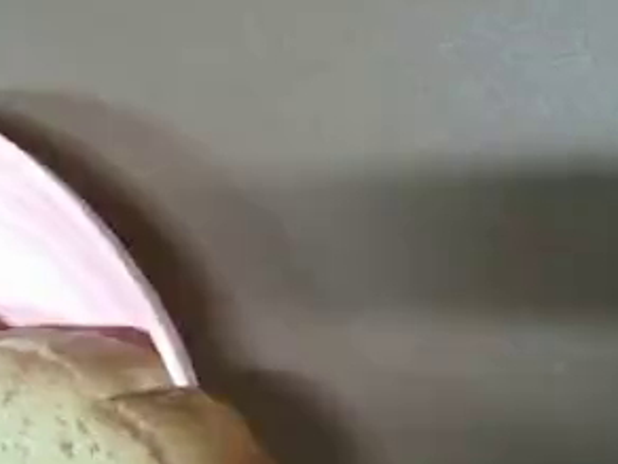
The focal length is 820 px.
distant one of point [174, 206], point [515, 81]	point [174, 206]
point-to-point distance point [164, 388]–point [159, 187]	5.3 centimetres
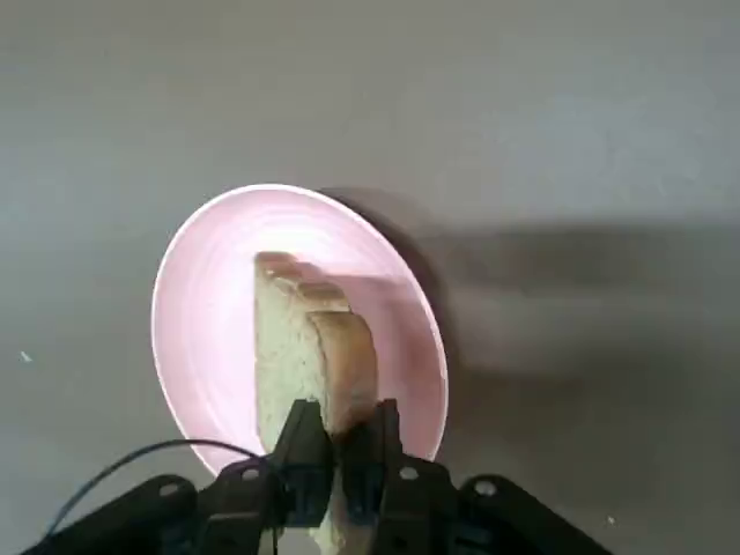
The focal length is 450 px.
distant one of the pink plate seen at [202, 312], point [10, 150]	point [10, 150]
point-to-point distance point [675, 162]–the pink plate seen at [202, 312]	27.2 centimetres
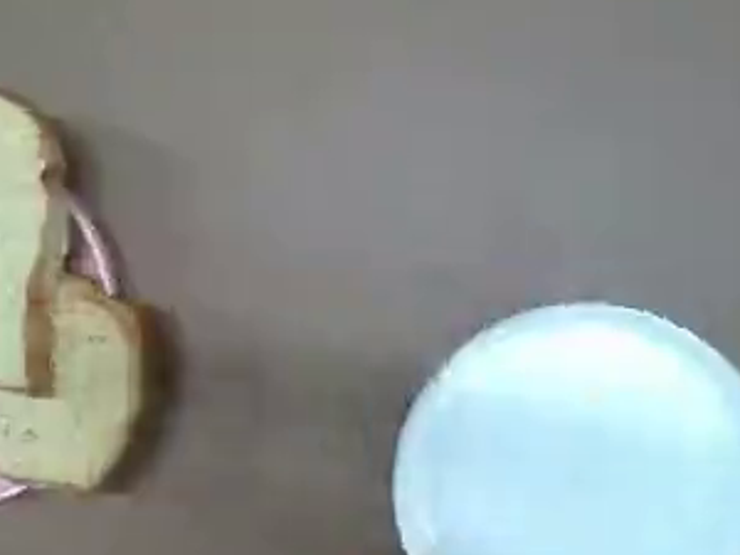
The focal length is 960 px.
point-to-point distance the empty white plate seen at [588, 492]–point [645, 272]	11.3 centimetres
